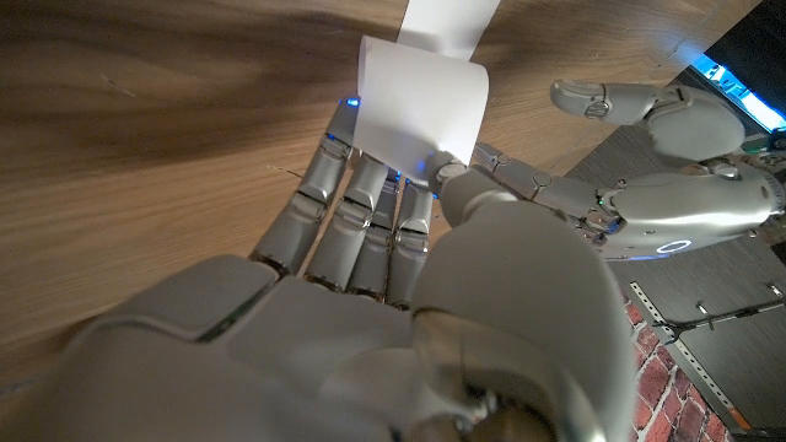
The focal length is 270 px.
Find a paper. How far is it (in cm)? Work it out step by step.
Location: (421, 87)
Endpoints: (361, 101), (477, 131)
Size in the image = √((477 − 361)² + (131 − 101)²) = 120 px
Physical size ≈ 5.4 cm
Distance from the camera = focal length × physical size ÷ size in the image = 270 × 5.4 ÷ 120 = 12.2 cm
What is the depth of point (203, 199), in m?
0.206
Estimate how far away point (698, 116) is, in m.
0.177
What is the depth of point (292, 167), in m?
0.228
